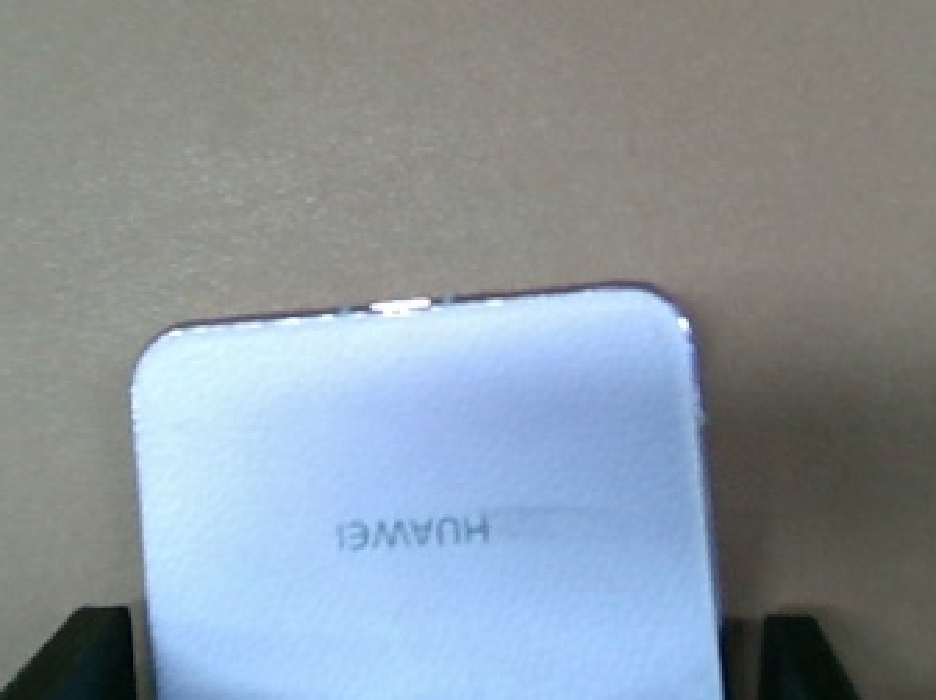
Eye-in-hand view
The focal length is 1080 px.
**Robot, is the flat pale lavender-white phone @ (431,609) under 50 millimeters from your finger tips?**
Yes

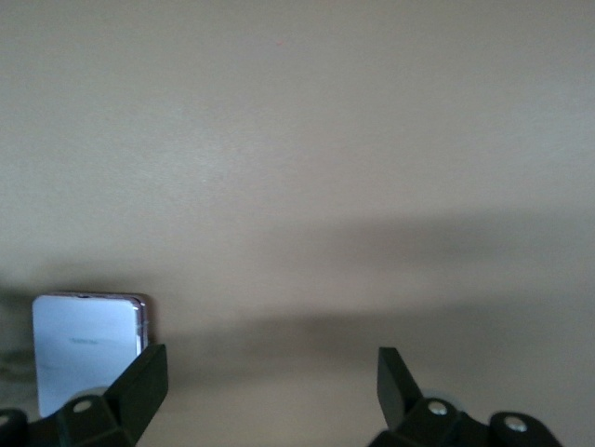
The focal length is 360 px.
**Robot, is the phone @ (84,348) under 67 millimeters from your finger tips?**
No

